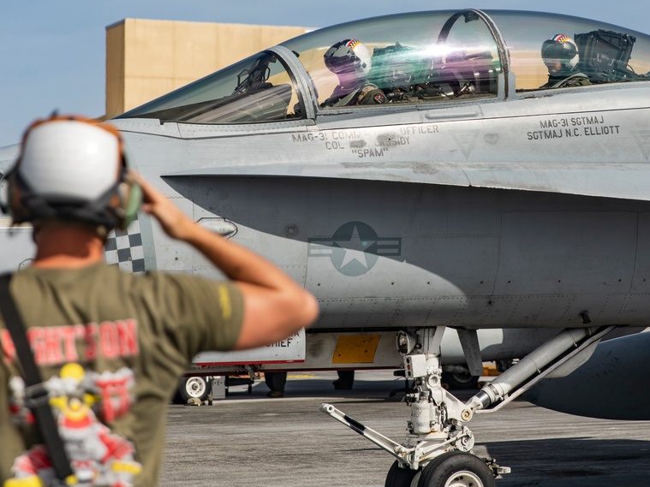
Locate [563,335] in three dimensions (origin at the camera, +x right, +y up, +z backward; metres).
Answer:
(1.84, -0.71, -16.20)

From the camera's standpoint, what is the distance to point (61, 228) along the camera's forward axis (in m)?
4.49

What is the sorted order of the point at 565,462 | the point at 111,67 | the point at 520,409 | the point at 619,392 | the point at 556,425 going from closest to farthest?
the point at 619,392 → the point at 565,462 → the point at 556,425 → the point at 520,409 → the point at 111,67

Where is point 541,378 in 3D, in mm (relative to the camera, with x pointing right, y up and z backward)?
(1653, -1032, -16039)

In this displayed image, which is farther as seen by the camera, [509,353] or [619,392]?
[509,353]

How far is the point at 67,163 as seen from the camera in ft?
14.4

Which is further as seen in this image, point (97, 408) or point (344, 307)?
point (344, 307)

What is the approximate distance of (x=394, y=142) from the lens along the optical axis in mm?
14169

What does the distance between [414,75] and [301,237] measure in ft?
4.77

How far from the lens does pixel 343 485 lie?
2199 cm

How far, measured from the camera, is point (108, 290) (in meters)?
4.46

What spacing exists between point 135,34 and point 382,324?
2329 inches

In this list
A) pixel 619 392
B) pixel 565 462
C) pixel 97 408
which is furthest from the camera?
pixel 565 462

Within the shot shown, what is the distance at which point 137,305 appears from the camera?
451cm

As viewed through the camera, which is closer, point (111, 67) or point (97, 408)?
point (97, 408)

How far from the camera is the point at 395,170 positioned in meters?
13.9

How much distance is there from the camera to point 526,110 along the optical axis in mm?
14568

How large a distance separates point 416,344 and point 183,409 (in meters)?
25.3

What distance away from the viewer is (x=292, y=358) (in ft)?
47.3

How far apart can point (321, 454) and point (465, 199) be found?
13.5 meters

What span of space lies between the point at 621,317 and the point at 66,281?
11.5 m

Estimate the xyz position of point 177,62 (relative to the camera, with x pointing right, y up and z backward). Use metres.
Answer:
(-5.27, 6.49, -75.02)

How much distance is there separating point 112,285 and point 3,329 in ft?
0.93
